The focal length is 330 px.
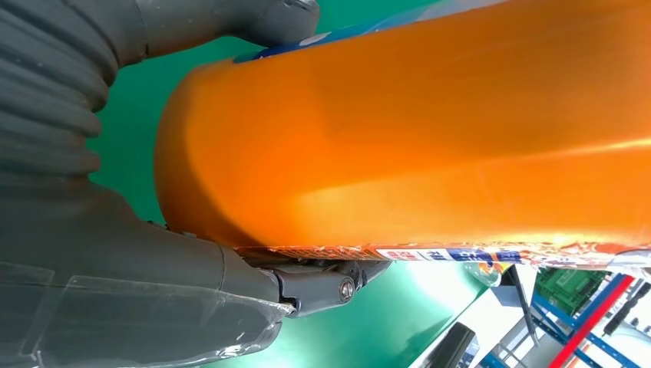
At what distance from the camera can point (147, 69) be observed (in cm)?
19.2

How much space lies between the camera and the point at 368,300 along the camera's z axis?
47.8cm

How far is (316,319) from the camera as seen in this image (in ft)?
1.39

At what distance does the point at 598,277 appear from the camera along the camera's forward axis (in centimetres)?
218.4

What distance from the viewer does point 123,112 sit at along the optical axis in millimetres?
195

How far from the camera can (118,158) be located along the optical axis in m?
0.21

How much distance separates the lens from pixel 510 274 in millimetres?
744

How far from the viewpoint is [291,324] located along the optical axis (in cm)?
39.8

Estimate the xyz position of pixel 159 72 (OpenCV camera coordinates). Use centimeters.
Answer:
(-10.0, -6.9, 19.6)

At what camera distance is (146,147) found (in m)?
0.21
